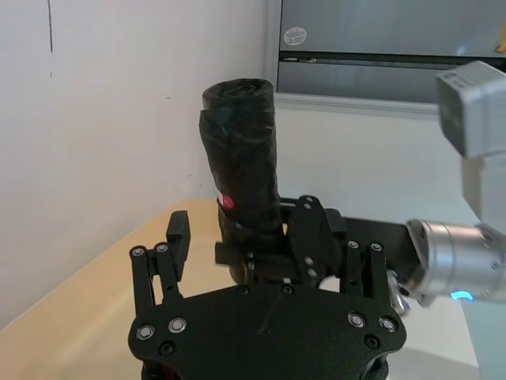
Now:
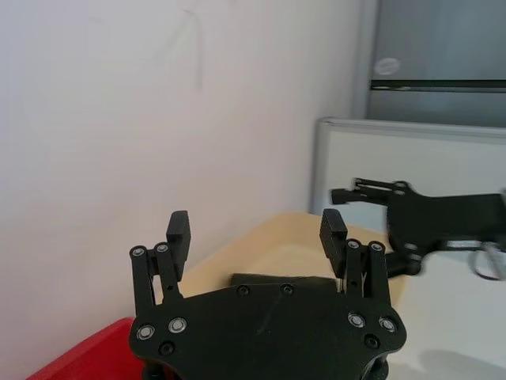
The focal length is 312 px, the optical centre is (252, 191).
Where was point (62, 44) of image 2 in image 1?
out of view
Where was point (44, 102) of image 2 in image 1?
out of view
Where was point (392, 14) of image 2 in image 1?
out of view
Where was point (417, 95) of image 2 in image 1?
[324, 67]
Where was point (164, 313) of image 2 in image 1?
on the gripper
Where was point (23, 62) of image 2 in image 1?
out of view
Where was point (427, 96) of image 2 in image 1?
[333, 68]
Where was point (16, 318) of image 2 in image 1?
out of view
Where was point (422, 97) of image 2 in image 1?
[329, 70]
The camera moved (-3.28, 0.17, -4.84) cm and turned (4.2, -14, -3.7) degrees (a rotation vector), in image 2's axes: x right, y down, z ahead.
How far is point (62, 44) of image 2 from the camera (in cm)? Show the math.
Match in image 1: out of view, so can't triangulate
Depth ≈ 28.8 cm
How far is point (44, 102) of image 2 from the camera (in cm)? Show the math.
Match in image 1: out of view, so can't triangulate
Depth ≈ 29.1 cm
